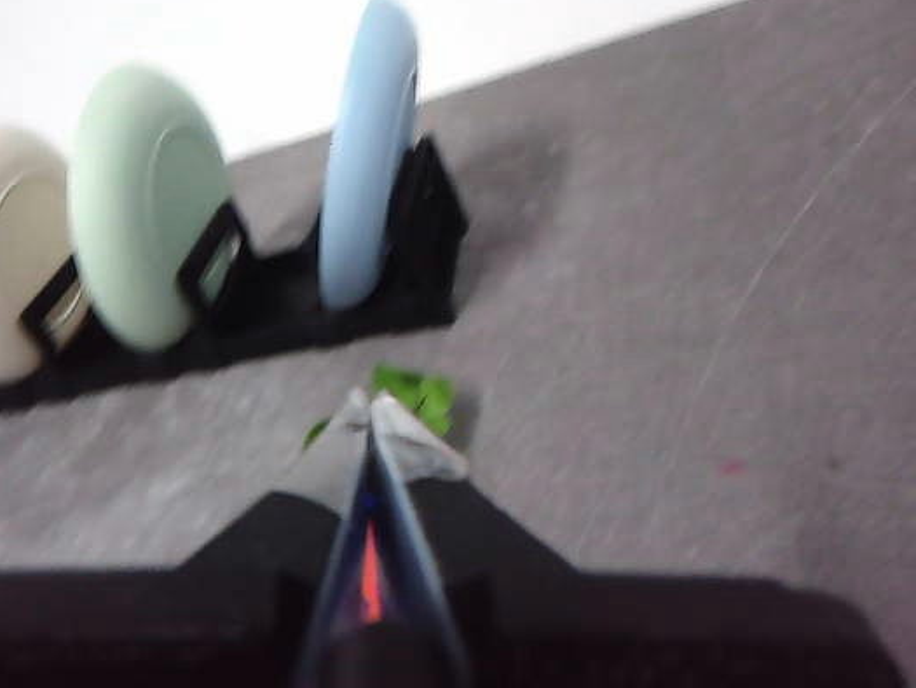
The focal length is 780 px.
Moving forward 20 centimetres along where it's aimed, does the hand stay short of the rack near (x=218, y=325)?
Yes

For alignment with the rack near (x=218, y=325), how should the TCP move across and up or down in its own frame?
You'd move 4.1 inches to the left and 6.5 inches down.

